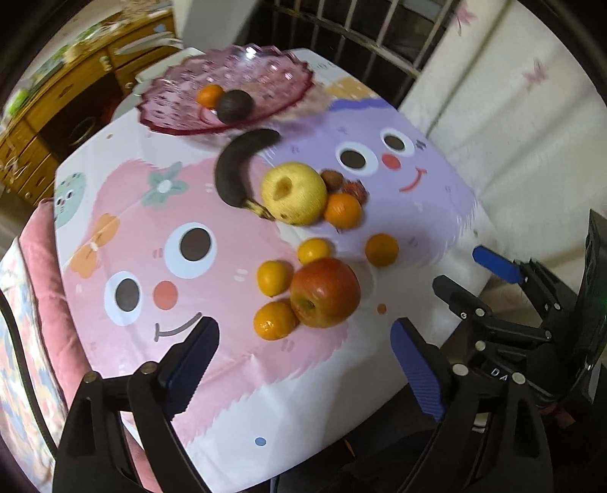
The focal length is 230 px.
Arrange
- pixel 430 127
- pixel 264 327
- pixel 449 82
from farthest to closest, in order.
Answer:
pixel 430 127, pixel 449 82, pixel 264 327

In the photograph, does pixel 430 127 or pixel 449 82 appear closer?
pixel 449 82

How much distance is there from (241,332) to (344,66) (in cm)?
72.1

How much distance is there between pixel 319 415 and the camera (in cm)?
21.8

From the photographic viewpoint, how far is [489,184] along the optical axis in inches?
11.71

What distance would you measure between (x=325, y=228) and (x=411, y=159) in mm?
209

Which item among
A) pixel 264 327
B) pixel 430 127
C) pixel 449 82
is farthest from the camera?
pixel 430 127

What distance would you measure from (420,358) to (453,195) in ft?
1.179

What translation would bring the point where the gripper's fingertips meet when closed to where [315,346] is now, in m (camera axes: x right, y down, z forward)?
(0.014, 0.061, 0.110)

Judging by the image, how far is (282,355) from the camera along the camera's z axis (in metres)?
0.233

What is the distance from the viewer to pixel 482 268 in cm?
30.0

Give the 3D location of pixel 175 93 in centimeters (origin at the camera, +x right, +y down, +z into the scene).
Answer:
(-21.9, -28.3, 28.4)

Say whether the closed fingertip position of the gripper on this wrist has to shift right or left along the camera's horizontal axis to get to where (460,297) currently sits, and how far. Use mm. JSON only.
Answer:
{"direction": "right", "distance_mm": 111}

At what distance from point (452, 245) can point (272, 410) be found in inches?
12.96

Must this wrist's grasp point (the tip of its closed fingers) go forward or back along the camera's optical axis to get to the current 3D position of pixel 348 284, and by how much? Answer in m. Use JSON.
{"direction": "forward", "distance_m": 0.073}

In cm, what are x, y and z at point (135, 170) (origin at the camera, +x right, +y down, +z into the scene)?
(-25.4, -13.3, 27.1)

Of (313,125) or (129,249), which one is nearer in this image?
(129,249)

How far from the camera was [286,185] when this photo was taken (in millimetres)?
231

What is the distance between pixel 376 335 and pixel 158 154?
39.6cm

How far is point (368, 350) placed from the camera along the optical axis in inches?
9.68

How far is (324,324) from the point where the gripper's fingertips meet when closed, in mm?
86

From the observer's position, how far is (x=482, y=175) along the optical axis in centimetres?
29.8

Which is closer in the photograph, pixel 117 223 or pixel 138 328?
pixel 138 328

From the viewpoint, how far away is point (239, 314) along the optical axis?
240 millimetres

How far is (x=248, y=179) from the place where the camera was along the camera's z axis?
0.286 metres

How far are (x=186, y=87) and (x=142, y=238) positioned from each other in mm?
284

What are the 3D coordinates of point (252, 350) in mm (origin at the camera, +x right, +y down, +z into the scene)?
(-53, 99, 231)
